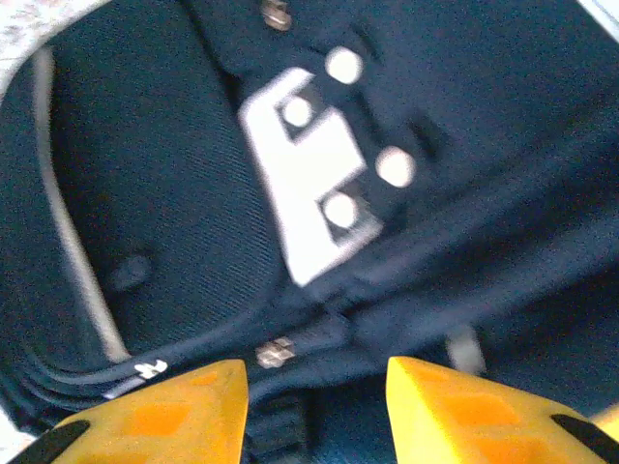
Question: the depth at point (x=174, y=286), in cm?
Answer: I'd say 20.2 centimeters.

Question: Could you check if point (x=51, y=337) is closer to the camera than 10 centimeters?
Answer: nope

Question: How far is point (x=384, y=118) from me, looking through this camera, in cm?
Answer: It's roughly 17.0 centimeters from the lens.

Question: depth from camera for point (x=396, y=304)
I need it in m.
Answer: Maybe 0.161 meters.

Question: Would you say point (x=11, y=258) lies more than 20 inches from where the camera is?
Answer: nope

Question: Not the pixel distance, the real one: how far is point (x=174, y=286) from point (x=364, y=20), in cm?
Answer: Around 16.4 centimeters.

